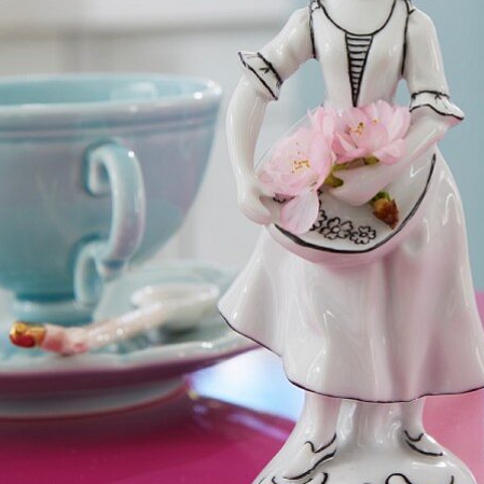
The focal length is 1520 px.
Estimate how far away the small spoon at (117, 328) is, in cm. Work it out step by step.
Opposite edges: (12, 345), (220, 295)
Actual size across the line of sight ≈ 9.5 cm
Apparent size = √((220 − 12)² + (345 − 295)²) = 214 px
Distance from the camera = focal length × actual size ÷ apparent size = 1520 × 9.5 ÷ 214 = 67.5 cm
